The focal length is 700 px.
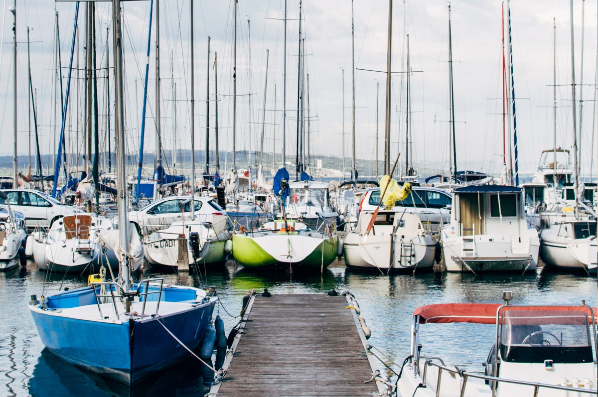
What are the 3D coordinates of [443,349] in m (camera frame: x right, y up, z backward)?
(2.78, -2.91, -13.52)

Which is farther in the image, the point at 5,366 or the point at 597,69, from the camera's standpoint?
the point at 5,366

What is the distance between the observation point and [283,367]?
11000 millimetres

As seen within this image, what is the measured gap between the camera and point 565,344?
8.22 metres

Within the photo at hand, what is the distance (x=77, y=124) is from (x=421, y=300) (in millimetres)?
18251

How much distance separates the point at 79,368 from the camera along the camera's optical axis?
1230 centimetres

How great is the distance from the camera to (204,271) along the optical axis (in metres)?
23.7

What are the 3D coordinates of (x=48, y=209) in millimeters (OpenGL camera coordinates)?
(-10492, -459, -29453)

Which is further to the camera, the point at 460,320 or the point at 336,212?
the point at 336,212

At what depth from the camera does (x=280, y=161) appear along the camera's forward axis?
49.1 meters

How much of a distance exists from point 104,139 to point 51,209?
6279 mm

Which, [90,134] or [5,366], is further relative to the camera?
[90,134]

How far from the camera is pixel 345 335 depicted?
12.9 m

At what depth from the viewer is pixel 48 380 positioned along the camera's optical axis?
11969 mm

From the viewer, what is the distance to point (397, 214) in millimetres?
24047

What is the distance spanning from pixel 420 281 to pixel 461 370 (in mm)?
13836

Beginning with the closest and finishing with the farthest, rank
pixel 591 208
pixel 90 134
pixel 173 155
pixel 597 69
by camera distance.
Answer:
pixel 597 69
pixel 90 134
pixel 591 208
pixel 173 155

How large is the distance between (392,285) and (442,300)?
2638mm

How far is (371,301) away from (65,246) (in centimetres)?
1031

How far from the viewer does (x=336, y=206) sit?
39.2 m

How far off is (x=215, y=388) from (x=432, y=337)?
19.8 feet

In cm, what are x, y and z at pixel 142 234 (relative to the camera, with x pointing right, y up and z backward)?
(-545, -126, -2442)

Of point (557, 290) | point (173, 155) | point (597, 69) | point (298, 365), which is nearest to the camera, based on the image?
point (597, 69)
